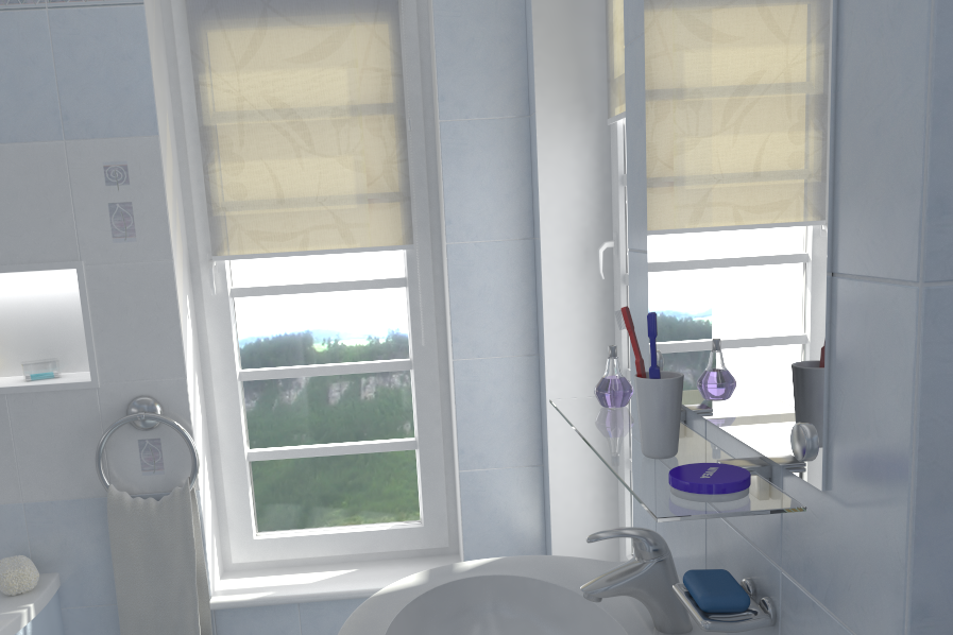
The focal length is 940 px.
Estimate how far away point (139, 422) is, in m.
2.665
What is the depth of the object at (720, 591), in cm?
111.3
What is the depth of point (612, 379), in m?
1.402
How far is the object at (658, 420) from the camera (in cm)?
113.1
